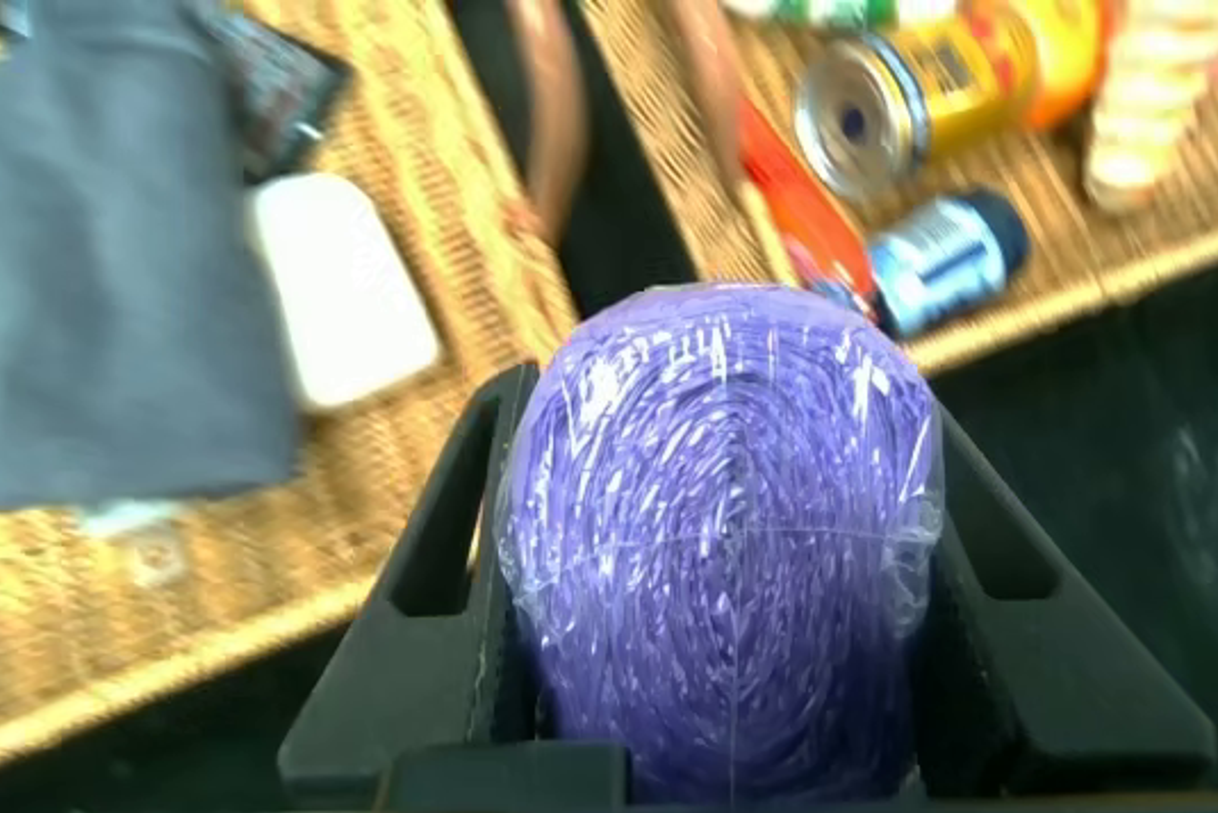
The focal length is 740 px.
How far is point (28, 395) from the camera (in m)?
0.215
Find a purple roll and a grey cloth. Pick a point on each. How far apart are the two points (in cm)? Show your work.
Purple roll: pixel (722, 497), depth: about 7.5 cm
Grey cloth: pixel (135, 408), depth: about 22.2 cm
Gap in the image plane: about 16.0 cm
Depth gap = 22.2 - 7.5 = 14.7 cm
Straight-line distance = sqrt(gap in the image plane^2 + depth gap^2) = sqrt(16.0^2 + 14.7^2) = 21.7 cm
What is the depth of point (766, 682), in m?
0.075
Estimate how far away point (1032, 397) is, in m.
0.364
